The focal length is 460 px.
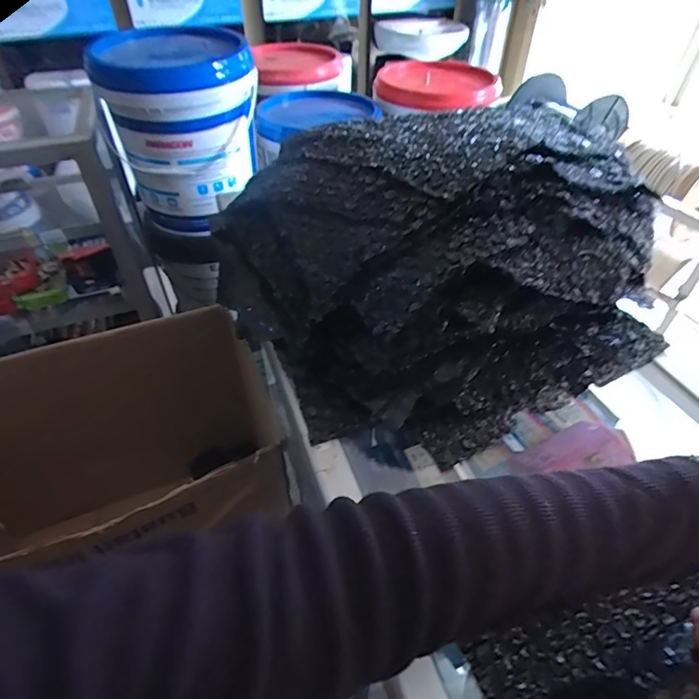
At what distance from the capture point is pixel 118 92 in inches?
31.38

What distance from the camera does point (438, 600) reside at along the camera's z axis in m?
0.215

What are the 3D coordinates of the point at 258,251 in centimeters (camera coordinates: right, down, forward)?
(-9.6, -10.3, 48.1)

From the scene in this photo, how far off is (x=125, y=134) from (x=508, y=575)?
39.67 inches

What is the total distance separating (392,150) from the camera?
443 millimetres

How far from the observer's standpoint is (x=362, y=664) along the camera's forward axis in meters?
0.209

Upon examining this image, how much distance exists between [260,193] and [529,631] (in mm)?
466

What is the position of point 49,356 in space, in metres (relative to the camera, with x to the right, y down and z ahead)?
(-0.475, 0.012, 0.722)

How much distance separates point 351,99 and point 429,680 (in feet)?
4.156

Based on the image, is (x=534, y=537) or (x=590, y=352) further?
(x=590, y=352)

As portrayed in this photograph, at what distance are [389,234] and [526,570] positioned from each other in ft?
0.851

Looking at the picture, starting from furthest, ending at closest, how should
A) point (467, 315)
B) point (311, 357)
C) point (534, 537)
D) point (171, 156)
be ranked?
point (171, 156) → point (311, 357) → point (467, 315) → point (534, 537)

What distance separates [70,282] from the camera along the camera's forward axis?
4.185 feet

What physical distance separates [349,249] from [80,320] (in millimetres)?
1202

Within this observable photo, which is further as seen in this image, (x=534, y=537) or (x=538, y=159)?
(x=538, y=159)

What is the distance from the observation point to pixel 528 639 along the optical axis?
0.293 metres

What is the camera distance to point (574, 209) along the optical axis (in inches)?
14.96

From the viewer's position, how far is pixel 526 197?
38.0 centimetres

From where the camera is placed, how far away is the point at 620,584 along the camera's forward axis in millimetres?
238

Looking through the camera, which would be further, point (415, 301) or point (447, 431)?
point (447, 431)

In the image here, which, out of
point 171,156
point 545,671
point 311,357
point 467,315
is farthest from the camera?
point 171,156

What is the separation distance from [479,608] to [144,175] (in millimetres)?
982

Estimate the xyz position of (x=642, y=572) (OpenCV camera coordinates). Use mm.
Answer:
(154, 117, 239)
